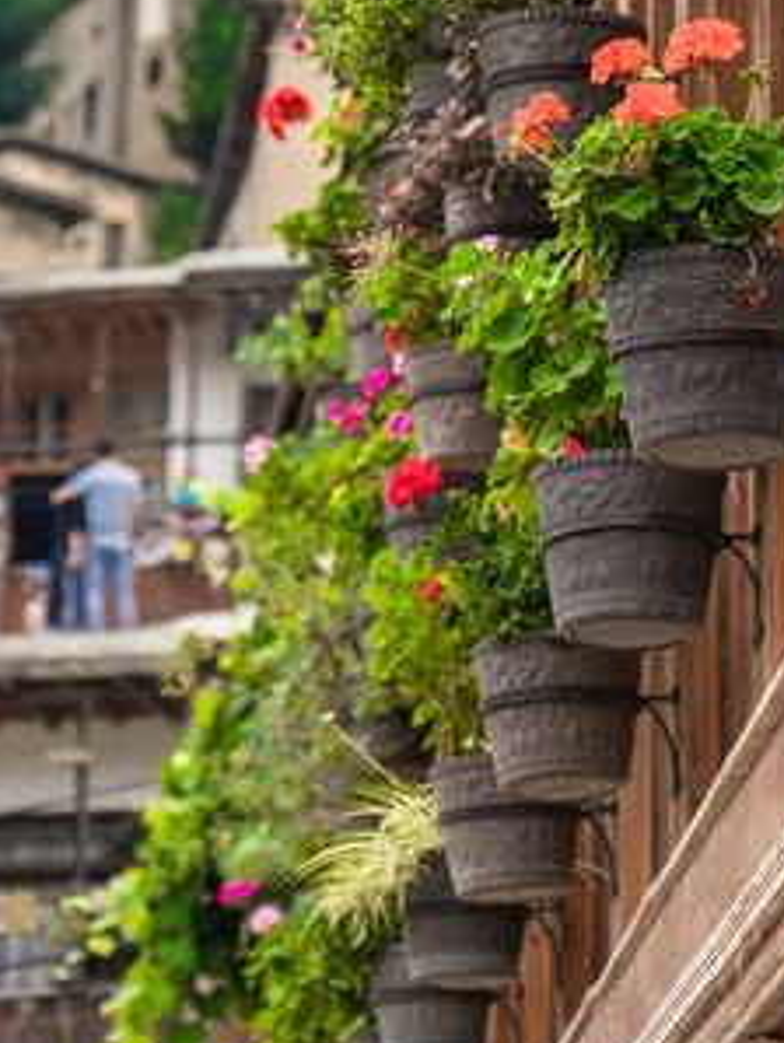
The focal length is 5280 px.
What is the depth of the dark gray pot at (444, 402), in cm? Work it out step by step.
Edge pixels: (431, 343), (470, 479)
Real size ~ 35.6 cm
Size in the image = sqrt((470 - 431)**2 + (479 - 343)**2) = 141 px
Distance = focal length * real size / size in the image = 5280 * 35.6 / 141 = 1333.1 cm
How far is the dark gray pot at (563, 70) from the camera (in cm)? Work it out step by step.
Edge pixels: (476, 32), (641, 32)
Real size ~ 37.2 cm
Size in the image = 641 - 476 = 165 px
Distance = focal length * real size / size in the image = 5280 * 37.2 / 165 = 1190.4 cm
